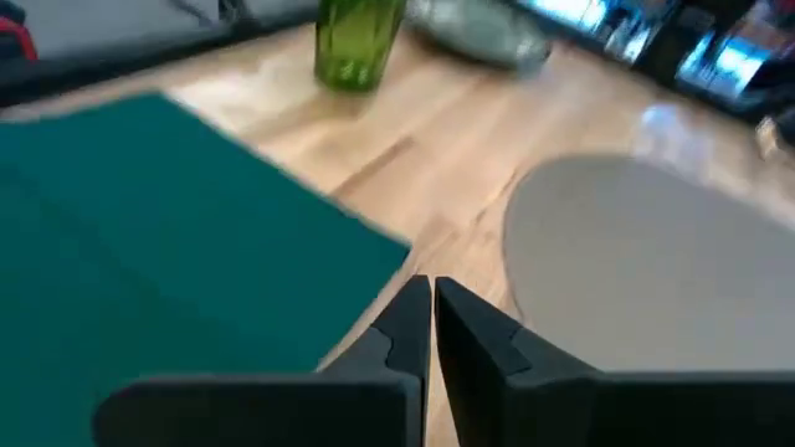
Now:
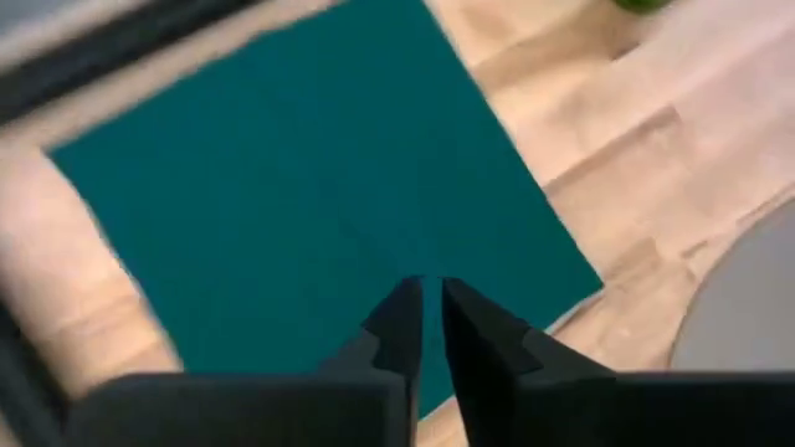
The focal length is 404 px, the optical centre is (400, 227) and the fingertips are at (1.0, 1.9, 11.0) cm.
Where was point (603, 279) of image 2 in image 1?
[411, 251]
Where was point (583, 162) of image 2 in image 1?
[352, 176]
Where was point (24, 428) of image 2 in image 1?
out of view
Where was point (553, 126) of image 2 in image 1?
[317, 160]
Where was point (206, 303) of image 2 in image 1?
out of view
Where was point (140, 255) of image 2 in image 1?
out of view
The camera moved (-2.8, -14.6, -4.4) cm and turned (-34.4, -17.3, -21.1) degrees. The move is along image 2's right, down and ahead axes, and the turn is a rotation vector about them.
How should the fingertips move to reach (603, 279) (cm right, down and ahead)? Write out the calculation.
Match in image 1: (411, 251)
Lens distortion: small
Without the rotation = (411, 251) rotated by (34.4, 17.3, 21.1) degrees = (592, 12)
Parallax in y = 12 - 279 = -267 px
Pixels from centre = 12 - 227 = -215 px
Depth = (focal length × move down - pixels from centre × move ahead) / parallax = (404 × (-14.6) - (-215) × (-4.4)) / (-267) = (-5898.4 - 946) / (-267) = -6844.4 / (-267) = 25.6 cm
Right of the camera = (x - centre x) × depth / focal length = (603 - 400) × 25.6 / 404 = 12.9 cm
Down from the camera = (y - centre y) × depth / focal length = (279 - 227) × 25.6 / 404 = 3.3 cm
From the fingertips = (right, down, depth) - fingertips = (12.9, 3.3, 25.6) - (1.0, 1.9, 11.0) = (11.9, 1.4, 14.6) cm
If I closed now, would that point be between the fingertips? no
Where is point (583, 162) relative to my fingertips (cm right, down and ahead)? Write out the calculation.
Match in image 1: (352, 176)
Lens distortion: small
Without the rotation = (352, 176) rotated by (34.4, 17.3, 21.1) degrees = (568, -125)
Parallax in y = -125 - 162 = -287 px
Pixels from centre = -125 - 227 = -352 px
Depth = (focal length × move down - pixels from centre × move ahead) / parallax = (404 × (-14.6) - (-352) × (-4.4)) / (-287) = (-5898.4 - 1548.8) / (-287) = -7447.2 / (-287) = 25.9 cm
Right of the camera ≈ 11.9 cm
Down from the camera ≈ -4.3 cm
From the fingertips = (right, down, depth) - fingertips = (11.9, -4.3, 25.9) - (1.0, 1.9, 11.0) = (10.9, -6.2, 14.9) cm
If I closed now, would that point be between the fingertips? no
